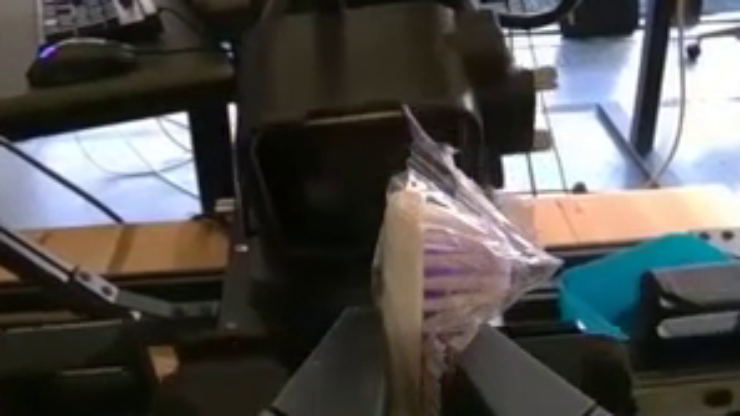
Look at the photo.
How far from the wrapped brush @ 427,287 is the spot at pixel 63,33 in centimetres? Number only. 98.9
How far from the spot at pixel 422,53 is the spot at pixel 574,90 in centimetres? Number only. 304.1
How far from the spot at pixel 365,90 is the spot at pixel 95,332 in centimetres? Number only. 8.0
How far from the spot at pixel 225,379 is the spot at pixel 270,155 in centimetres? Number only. 4.7
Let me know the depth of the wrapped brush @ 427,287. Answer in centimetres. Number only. 10.4
